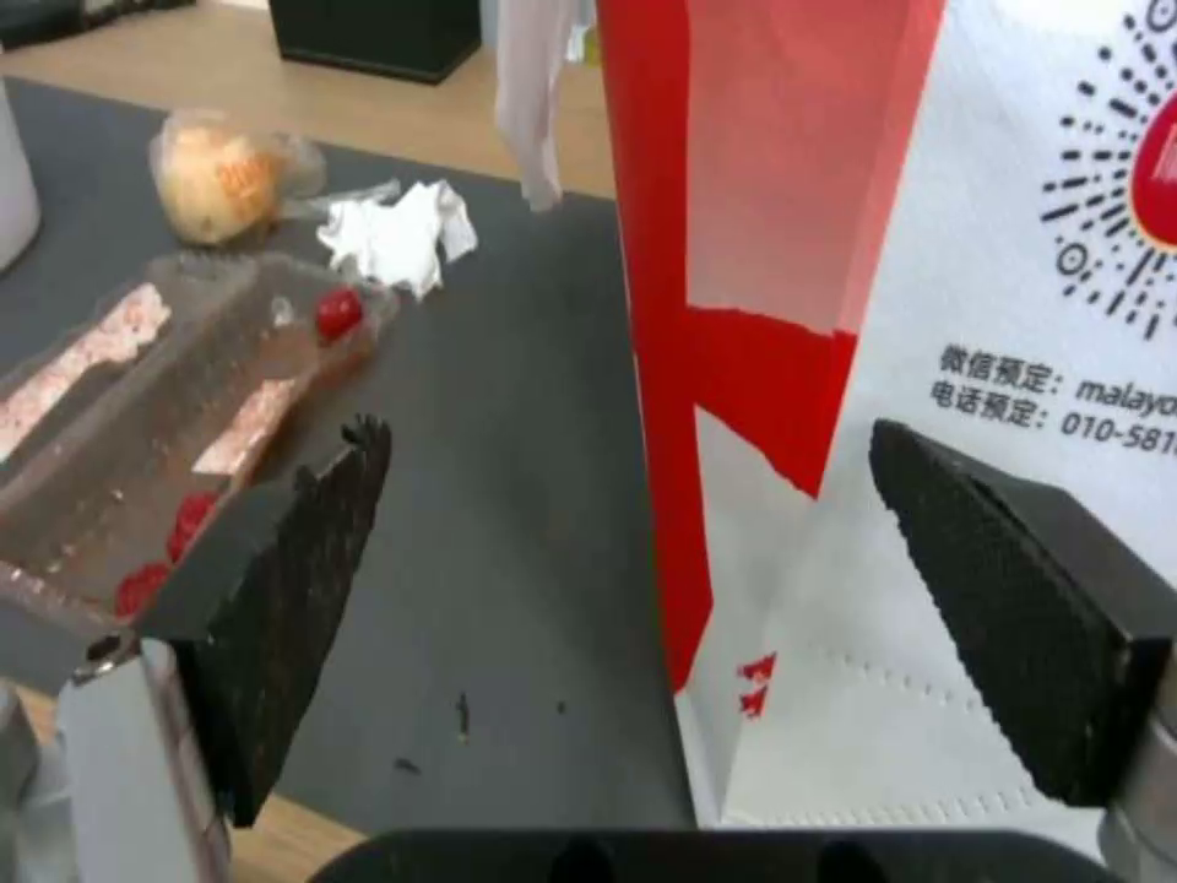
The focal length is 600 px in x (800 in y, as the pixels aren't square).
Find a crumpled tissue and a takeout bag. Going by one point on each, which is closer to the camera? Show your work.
Crumpled tissue: pixel (396, 233), depth ~ 42.3 cm
Takeout bag: pixel (933, 369), depth ~ 12.1 cm
Compare the depths: 12.1 < 42.3
Closer: takeout bag
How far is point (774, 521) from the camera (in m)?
0.15
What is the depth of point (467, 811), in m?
0.24
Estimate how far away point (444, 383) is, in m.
0.37
